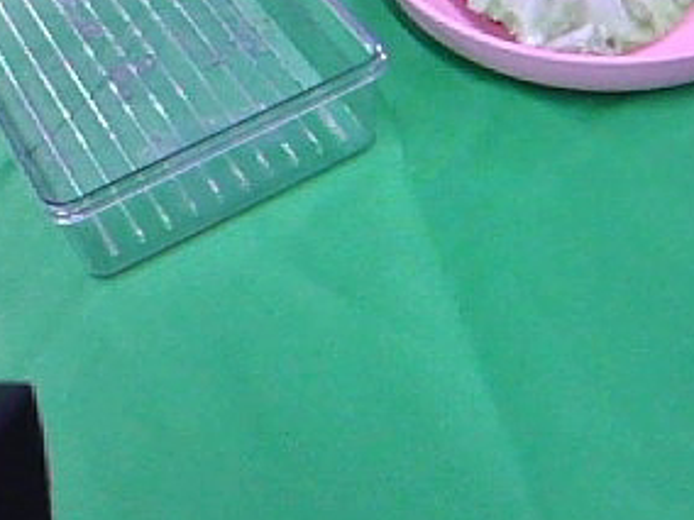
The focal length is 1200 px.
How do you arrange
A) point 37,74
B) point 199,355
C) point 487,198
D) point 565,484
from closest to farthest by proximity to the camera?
point 565,484, point 199,355, point 487,198, point 37,74

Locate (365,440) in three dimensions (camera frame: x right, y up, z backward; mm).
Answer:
(6, -58, -400)

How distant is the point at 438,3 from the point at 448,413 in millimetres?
192

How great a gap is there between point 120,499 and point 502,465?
121 mm

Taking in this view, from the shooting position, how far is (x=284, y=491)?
0.39 meters

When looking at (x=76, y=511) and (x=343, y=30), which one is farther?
(x=343, y=30)

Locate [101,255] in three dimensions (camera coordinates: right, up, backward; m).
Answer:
(-0.088, 0.002, -0.439)

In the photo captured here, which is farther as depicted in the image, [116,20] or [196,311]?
[116,20]

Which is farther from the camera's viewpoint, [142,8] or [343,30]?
[142,8]

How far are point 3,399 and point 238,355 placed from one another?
12.24 inches

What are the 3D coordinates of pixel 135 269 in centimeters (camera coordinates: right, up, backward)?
(-7.7, -0.3, -44.7)

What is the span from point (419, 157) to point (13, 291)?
0.16 metres

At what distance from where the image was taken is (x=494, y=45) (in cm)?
46.3

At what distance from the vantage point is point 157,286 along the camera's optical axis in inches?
17.42

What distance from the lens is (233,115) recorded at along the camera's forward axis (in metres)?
0.49

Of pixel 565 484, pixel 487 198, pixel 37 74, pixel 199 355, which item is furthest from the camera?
pixel 37 74

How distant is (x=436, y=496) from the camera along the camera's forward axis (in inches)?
15.23

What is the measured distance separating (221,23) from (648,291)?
219mm

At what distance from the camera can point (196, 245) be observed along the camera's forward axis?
0.45 m

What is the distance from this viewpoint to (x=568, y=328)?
417mm

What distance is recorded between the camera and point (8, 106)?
19.75 inches

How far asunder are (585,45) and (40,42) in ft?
0.77

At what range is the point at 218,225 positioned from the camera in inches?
17.97
